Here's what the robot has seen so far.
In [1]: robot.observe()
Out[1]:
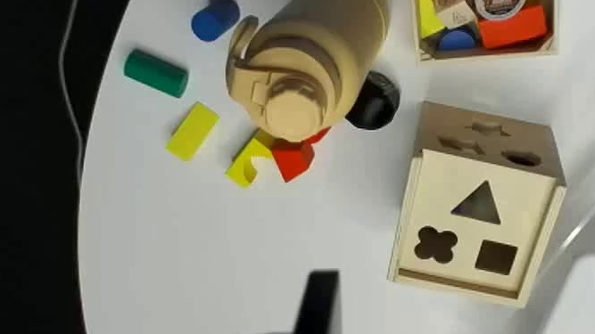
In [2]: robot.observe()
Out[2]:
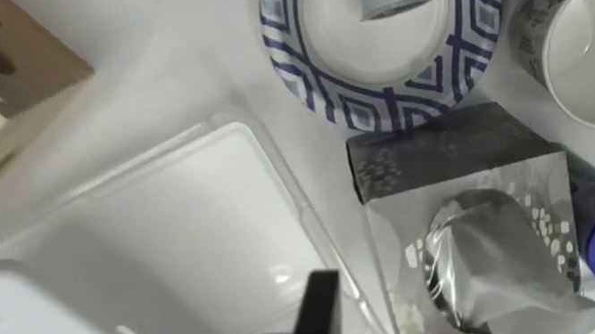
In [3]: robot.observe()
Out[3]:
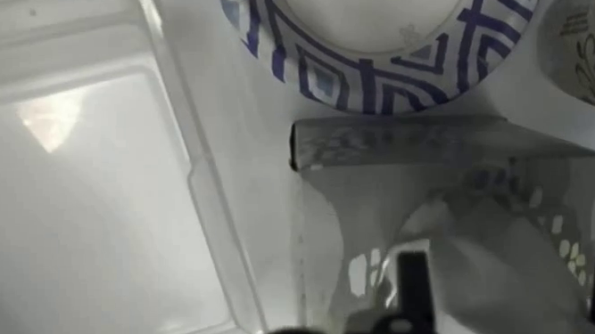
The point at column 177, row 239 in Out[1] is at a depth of 851 mm.
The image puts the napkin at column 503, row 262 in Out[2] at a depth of 295 mm.
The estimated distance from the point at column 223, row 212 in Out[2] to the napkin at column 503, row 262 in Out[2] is 237 mm.
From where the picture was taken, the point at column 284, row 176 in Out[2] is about 467 mm away.
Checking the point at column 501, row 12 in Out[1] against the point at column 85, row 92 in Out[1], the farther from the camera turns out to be the point at column 85, row 92 in Out[1].
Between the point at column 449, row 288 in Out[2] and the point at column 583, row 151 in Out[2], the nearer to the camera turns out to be the point at column 449, row 288 in Out[2].
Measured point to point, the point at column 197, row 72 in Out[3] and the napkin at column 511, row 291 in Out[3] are 202 mm apart.
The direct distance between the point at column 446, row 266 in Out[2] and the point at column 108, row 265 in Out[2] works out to 257 mm.
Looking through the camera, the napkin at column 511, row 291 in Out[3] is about 177 mm away.
